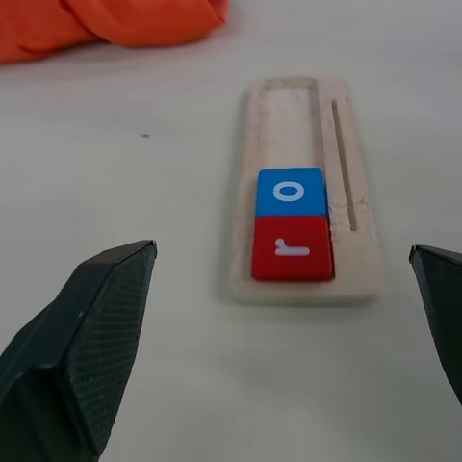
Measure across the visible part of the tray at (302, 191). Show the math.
Real size ≈ 6.3 cm
Edges: (236, 191), (368, 191)
Apparent size = 368 - 236 = 132 px
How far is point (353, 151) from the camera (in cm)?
19.8
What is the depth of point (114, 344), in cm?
7.2
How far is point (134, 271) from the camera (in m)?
0.084
